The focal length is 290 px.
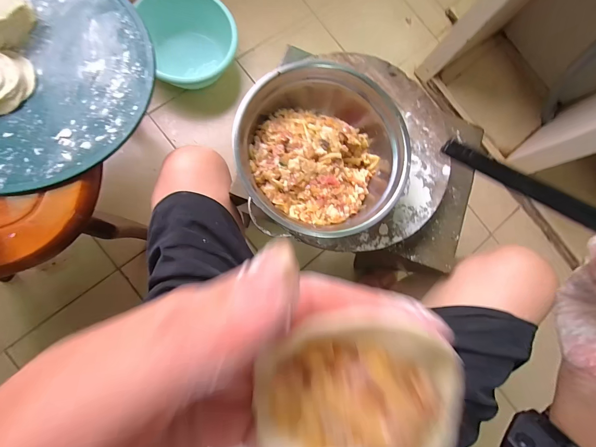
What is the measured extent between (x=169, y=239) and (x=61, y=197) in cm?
14.6

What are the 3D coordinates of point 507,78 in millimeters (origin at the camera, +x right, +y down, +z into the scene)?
(702, -487, 971)

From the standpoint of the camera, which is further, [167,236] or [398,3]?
[398,3]

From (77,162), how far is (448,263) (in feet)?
1.739

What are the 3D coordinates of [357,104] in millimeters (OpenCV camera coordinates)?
(87, -173, 420)

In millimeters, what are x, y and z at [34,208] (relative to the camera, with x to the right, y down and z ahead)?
(-331, -19, 363)

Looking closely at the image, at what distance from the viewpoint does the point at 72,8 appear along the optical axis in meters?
0.385

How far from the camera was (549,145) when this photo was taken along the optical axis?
807 mm

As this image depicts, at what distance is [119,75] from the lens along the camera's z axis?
38.3 cm

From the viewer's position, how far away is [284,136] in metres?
0.347

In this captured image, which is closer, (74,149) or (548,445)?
(548,445)

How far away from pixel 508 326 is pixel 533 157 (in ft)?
2.283

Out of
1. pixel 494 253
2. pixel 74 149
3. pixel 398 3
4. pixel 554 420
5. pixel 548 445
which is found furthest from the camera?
pixel 398 3

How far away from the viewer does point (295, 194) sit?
349 millimetres

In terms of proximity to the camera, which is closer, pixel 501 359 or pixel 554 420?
pixel 554 420

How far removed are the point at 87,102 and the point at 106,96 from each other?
0.077 ft

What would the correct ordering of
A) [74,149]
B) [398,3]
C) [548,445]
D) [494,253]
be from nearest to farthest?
[548,445], [74,149], [494,253], [398,3]

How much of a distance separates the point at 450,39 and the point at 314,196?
2.513 ft

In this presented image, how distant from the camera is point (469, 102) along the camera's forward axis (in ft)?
3.327

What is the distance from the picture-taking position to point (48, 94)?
0.369 m

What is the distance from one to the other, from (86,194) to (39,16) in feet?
0.795

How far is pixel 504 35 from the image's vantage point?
0.967 m

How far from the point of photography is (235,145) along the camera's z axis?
0.315m
